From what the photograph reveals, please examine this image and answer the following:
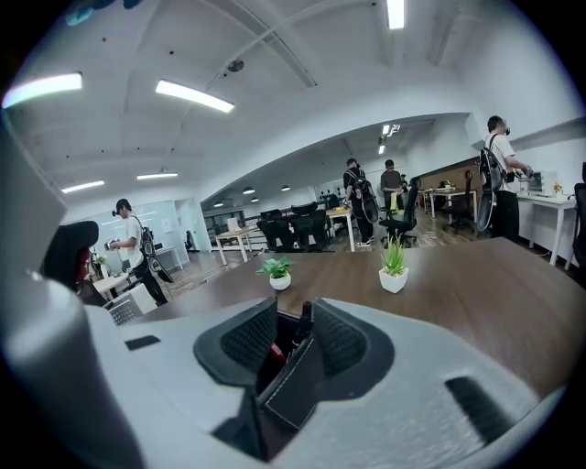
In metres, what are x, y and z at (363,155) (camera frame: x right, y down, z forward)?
(2.717, -2.956, 4.627)

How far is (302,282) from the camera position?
0.423 metres

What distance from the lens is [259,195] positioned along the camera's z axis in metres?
5.047

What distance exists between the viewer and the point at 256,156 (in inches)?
125.52

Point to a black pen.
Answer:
(304, 321)

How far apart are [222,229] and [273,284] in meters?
5.727

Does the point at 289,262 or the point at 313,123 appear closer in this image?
the point at 289,262

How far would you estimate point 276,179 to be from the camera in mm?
4880

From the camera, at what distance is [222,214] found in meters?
5.311

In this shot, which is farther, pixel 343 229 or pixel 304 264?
pixel 343 229

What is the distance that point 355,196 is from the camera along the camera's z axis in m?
2.391

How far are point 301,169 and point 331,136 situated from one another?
2.565 meters

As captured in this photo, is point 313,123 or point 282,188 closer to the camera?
point 313,123

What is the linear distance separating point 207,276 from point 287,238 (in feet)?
6.916

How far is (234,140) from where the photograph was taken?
332.9cm

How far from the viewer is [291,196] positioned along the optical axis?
16.457 feet

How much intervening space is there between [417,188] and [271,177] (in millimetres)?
4421

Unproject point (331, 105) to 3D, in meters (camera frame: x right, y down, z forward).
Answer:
(0.723, -2.407, 2.047)
